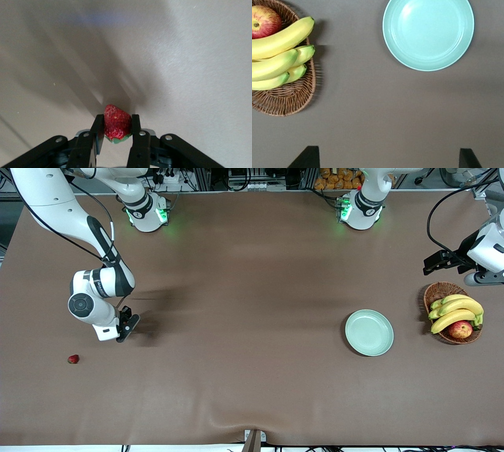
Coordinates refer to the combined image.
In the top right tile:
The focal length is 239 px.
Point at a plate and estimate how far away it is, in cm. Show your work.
Position in the image: (428, 24)
Edges: (382, 25), (474, 25)
Size in the image = 474 - 382 = 92 px
Physical size ≈ 19.8 cm
Distance = focal length * physical size / size in the image = 239 * 19.8 / 92 = 51.4 cm
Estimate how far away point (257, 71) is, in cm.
47.3
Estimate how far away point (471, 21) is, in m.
0.510
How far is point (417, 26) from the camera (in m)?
0.537
